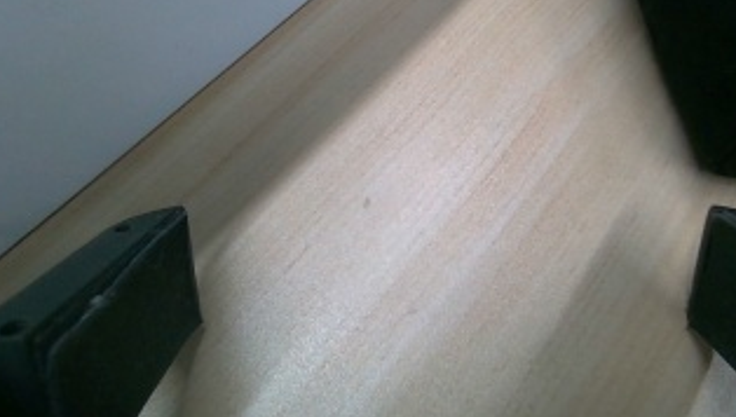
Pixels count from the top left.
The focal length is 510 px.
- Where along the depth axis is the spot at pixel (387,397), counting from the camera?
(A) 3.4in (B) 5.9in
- A
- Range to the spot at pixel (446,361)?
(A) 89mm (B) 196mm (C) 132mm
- A
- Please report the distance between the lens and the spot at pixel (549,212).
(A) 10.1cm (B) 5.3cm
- A
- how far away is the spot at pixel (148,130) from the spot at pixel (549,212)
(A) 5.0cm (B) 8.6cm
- B
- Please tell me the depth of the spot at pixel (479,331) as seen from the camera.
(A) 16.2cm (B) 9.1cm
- B
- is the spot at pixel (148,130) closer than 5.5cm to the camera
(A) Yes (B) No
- B
